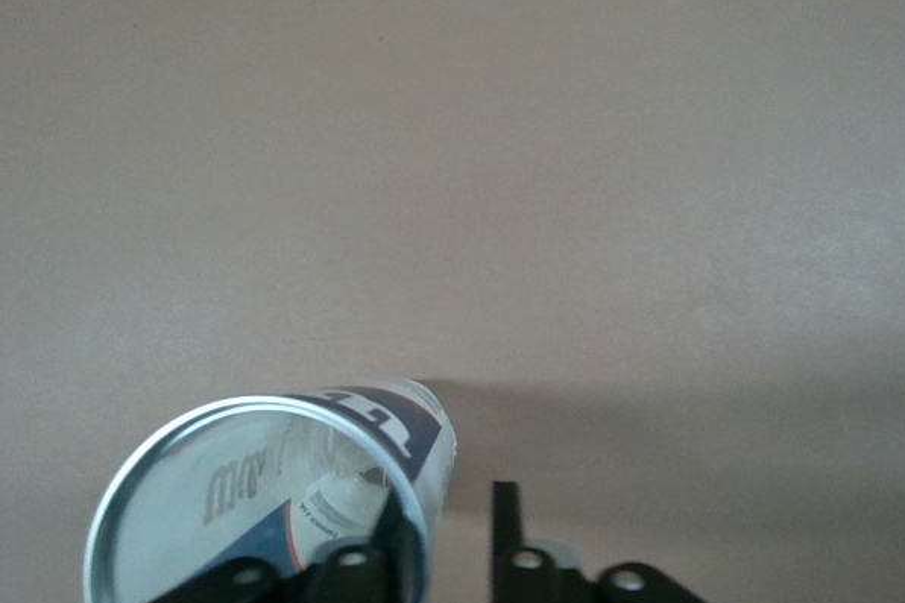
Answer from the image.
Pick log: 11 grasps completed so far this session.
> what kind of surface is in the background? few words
Plain, smooth beige-grey surface
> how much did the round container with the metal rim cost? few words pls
Can't tell from the photo
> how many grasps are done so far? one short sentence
11 grasps are done so far.
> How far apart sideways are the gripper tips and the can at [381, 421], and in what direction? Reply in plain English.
Roughly 19 millimeters to the left.
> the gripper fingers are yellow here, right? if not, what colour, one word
Black
